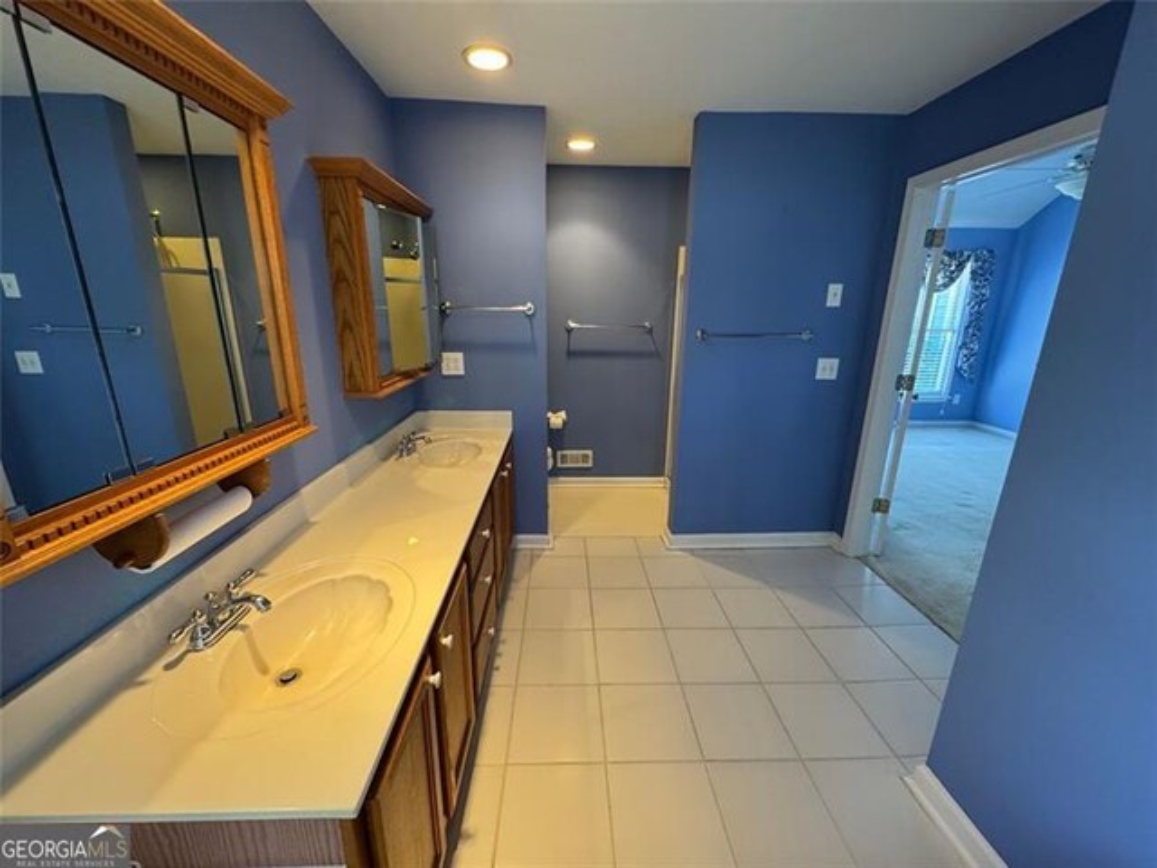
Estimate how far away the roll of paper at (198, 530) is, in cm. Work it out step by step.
Endpoints: (129, 570), (250, 491)
Physical span ≈ 29.4 cm
Span in the image = √((250 − 129)² + (570 − 491)²) = 145 px
Focal length ≈ 460 px
Distance = focal length × physical span ÷ span in the image = 460 × 29.4 ÷ 145 = 93.3 cm
